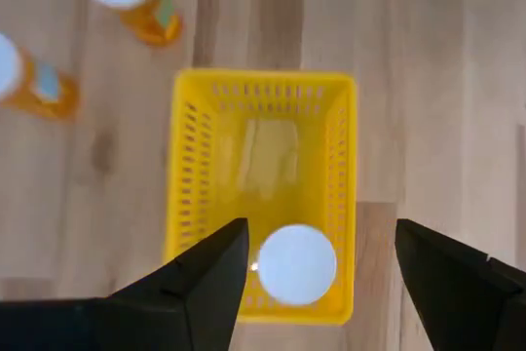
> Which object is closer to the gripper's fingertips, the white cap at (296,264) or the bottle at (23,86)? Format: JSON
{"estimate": "white cap"}
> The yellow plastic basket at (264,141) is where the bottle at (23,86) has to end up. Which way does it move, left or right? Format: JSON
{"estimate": "right"}
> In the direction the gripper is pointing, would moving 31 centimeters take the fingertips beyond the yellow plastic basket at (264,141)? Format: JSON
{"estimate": true}
